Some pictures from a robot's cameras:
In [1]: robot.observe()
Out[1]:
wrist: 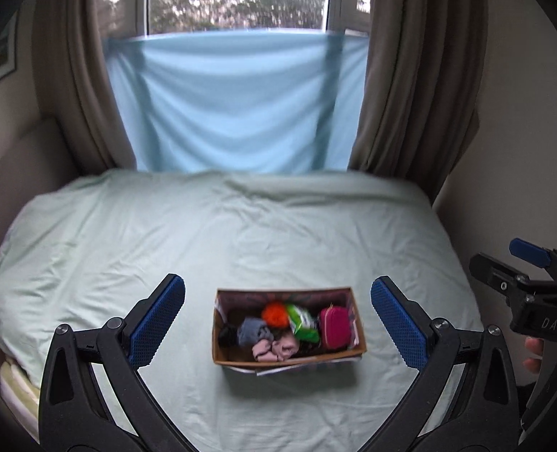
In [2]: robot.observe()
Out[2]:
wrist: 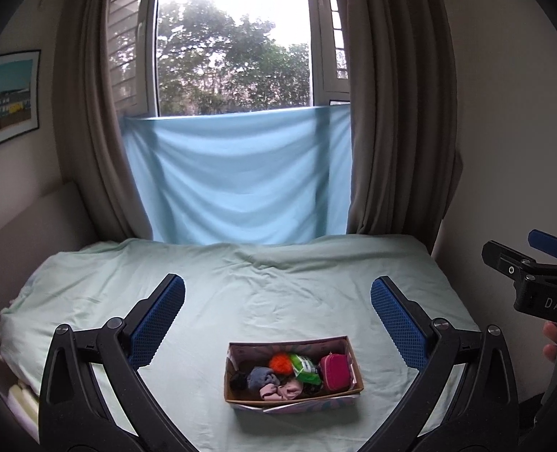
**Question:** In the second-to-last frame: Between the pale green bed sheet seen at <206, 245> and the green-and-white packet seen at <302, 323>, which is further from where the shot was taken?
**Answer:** The pale green bed sheet

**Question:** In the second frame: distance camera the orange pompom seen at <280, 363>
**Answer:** 19.1 in

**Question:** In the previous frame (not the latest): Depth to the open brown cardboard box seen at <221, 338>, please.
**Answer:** 16.1 in

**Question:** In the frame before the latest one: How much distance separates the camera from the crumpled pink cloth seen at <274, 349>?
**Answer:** 16.5 in

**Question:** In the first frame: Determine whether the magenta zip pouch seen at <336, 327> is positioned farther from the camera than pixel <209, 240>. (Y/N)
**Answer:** N

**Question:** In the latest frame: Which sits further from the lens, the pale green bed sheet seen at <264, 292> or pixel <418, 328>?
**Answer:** The pale green bed sheet seen at <264, 292>

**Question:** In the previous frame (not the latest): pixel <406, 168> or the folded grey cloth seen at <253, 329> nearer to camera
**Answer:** The folded grey cloth seen at <253, 329>

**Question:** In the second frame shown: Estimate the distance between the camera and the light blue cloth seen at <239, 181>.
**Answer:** 44.1 in

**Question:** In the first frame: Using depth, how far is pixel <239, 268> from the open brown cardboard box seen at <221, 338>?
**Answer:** 9.5 in

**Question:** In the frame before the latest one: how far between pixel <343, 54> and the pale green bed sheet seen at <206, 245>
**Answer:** 37.2 in

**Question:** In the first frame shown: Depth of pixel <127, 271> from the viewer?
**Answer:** 22.3 in

